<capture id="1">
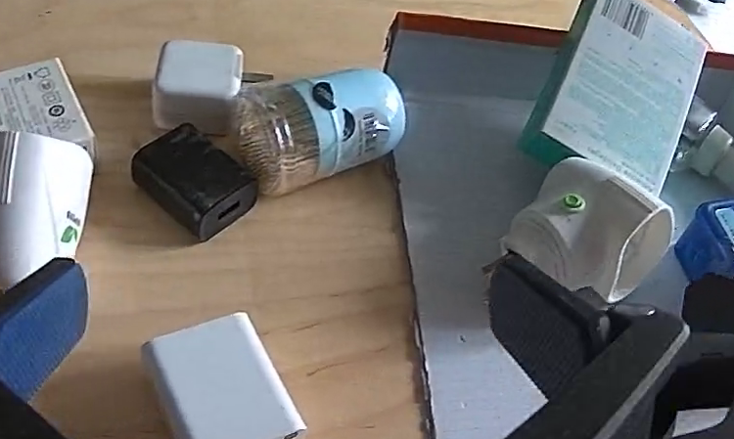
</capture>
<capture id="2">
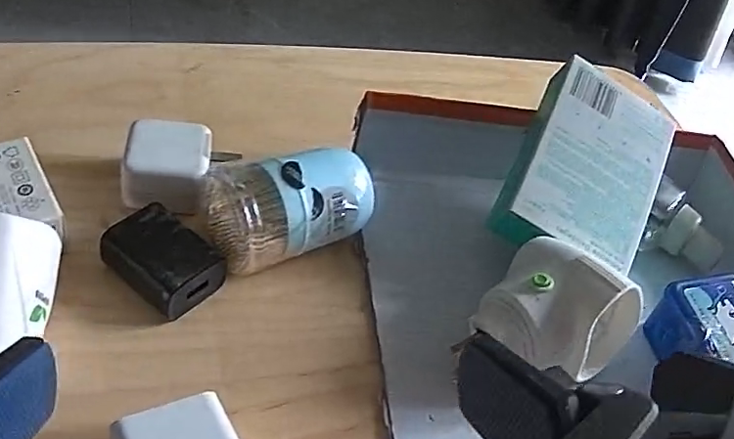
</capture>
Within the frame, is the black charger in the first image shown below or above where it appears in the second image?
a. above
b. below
a
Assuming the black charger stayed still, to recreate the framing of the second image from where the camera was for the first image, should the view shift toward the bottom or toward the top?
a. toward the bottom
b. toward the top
b
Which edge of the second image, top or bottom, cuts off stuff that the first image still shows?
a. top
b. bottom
b
